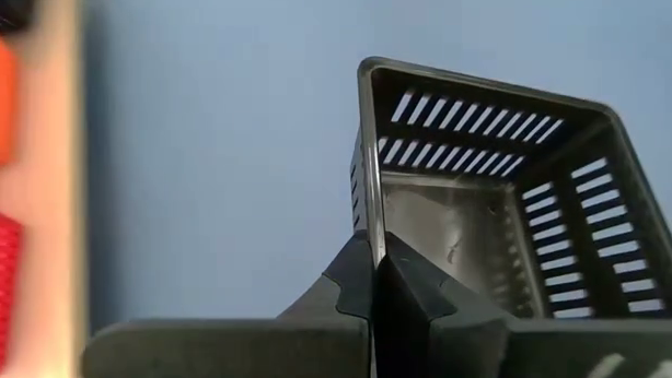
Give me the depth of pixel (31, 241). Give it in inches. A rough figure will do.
Roughly 9 inches.
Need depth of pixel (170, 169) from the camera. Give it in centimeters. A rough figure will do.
Looks like 29 centimeters.
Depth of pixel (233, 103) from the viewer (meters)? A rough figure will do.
That's 0.31 meters.
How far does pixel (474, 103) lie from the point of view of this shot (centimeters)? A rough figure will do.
Depth: 14 centimeters.
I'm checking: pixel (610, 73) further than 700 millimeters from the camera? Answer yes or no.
No.
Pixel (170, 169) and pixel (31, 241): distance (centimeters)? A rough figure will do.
About 10 centimeters, straight-line.
